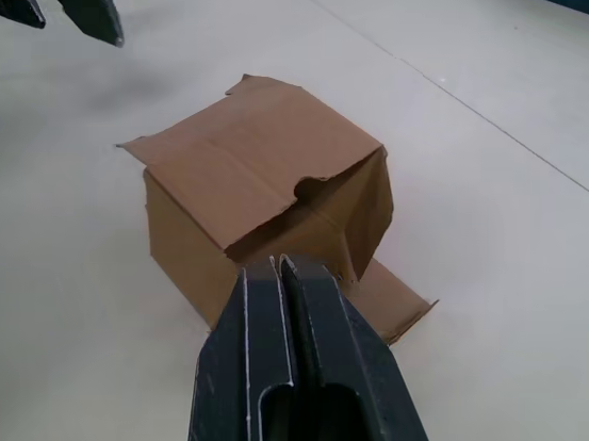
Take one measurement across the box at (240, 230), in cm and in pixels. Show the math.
Physical span: about 13.1 cm
Opposite edges: (153, 255), (388, 188)
Span in the image = sqrt((388 - 153)^2 + (255 - 188)^2) = 244 px
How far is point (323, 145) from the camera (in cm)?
20.5
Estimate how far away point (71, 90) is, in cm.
34.0
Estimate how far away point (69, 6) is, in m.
0.24
